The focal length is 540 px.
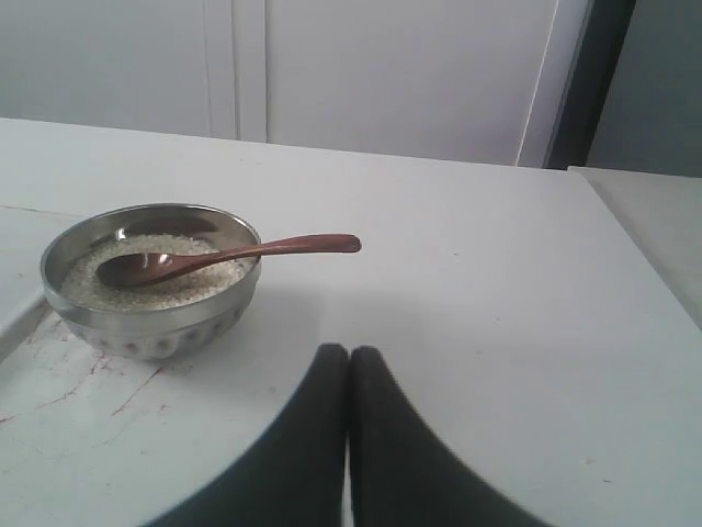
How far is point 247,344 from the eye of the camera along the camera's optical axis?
0.396 metres

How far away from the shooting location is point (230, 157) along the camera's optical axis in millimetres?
692

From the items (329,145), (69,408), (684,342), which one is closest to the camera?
(69,408)

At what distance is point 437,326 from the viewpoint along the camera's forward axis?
0.431 m

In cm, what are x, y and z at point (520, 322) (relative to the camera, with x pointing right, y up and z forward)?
(13.9, -6.7, 44.4)

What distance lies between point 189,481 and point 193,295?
11.5 centimetres

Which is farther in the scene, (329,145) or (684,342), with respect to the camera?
(329,145)

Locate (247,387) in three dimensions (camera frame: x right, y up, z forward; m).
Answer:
(-0.068, -0.097, 0.360)

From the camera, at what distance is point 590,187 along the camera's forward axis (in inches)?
27.61

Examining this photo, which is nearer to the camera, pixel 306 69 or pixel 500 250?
pixel 500 250

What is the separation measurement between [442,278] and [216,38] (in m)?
0.840

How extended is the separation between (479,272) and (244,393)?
25.2 cm

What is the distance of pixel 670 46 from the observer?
38.98 inches

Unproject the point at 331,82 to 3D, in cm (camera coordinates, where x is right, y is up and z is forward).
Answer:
(-3.8, 33.0, 113.2)

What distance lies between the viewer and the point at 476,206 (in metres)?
0.627

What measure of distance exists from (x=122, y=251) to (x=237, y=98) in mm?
831

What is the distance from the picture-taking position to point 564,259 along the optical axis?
1.767 feet

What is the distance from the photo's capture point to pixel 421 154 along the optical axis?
120.3cm

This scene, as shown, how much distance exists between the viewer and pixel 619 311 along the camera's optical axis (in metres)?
0.470

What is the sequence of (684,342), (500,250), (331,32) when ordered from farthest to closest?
(331,32) > (500,250) > (684,342)

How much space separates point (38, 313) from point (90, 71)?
3.085 feet

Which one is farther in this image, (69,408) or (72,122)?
(72,122)

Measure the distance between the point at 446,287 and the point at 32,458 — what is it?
0.326 metres
